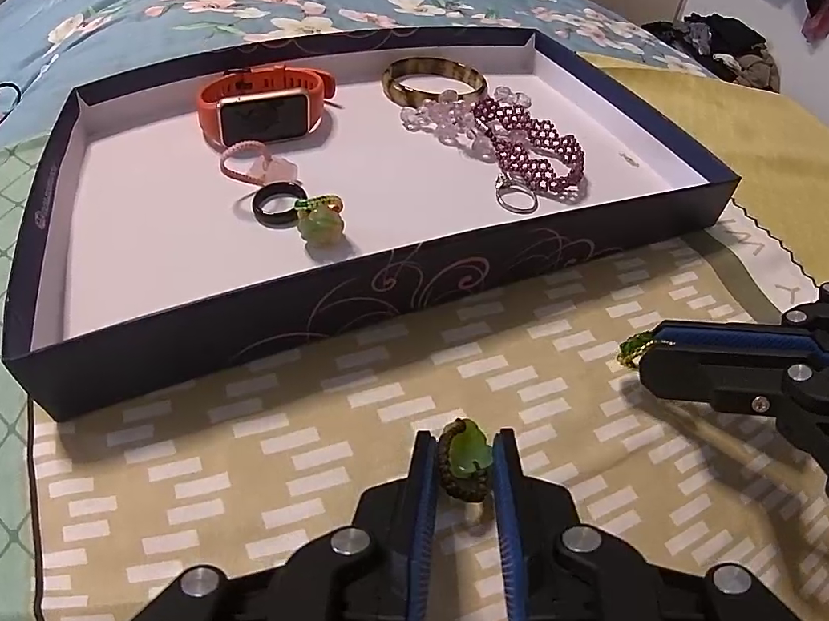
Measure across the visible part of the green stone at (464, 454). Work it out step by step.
True size ≈ 2.2 cm
Endpoints: (462, 502), (466, 418)
Apparent size = sqrt((466 - 462)^2 + (502 - 418)^2) = 84 px
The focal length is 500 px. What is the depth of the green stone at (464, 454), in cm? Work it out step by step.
Distance from the camera = focal length * true size / apparent size = 500 * 2.2 / 84 = 13.1 cm
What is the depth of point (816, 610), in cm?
10.7
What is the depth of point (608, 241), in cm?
18.5
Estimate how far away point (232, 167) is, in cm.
19.2
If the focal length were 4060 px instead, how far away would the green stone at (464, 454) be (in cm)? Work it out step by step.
Distance from the camera = focal length * true size / apparent size = 4060 * 2.2 / 84 = 106.3 cm
